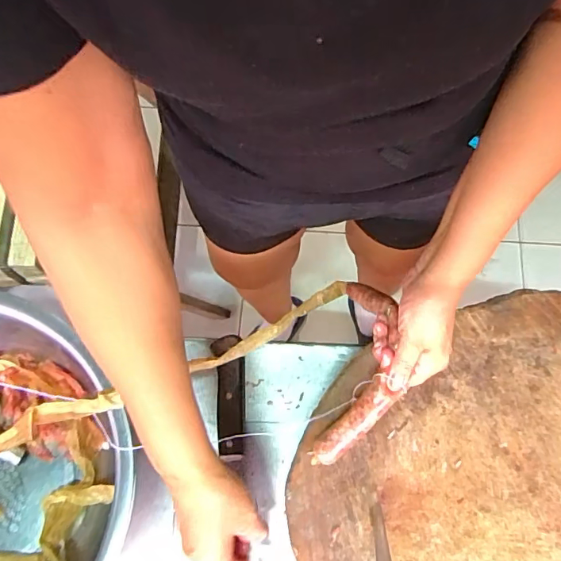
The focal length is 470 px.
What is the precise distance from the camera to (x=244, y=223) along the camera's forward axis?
60.0 cm

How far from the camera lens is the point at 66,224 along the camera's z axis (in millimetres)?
339

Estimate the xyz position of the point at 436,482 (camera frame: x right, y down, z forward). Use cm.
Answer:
(15.3, 19.8, 42.2)

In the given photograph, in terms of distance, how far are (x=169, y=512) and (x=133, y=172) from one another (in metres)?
0.384

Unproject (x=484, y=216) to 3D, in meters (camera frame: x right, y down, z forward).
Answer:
(0.166, -0.050, 0.357)

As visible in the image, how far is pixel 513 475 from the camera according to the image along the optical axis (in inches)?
16.30

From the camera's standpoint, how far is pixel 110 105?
0.295 metres

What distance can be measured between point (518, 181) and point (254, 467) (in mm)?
411

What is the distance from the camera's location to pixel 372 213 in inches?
22.82

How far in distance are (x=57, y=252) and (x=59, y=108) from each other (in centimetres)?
10.5

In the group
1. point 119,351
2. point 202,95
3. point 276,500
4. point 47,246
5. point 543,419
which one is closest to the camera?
point 202,95

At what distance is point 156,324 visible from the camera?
38.6 centimetres

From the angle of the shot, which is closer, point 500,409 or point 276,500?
point 500,409

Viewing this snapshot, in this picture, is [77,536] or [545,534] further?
[77,536]

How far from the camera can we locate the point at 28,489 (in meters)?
0.550

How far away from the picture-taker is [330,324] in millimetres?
1306

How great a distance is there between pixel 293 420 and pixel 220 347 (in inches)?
4.89

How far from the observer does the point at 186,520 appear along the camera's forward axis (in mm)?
399

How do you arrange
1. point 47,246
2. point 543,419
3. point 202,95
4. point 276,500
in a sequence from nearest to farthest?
point 202,95
point 47,246
point 543,419
point 276,500

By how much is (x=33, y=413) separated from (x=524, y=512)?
0.506 m

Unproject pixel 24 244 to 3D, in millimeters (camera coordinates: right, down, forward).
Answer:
(-281, -36, 582)

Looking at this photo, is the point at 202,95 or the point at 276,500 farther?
the point at 276,500

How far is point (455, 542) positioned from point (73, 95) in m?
0.458
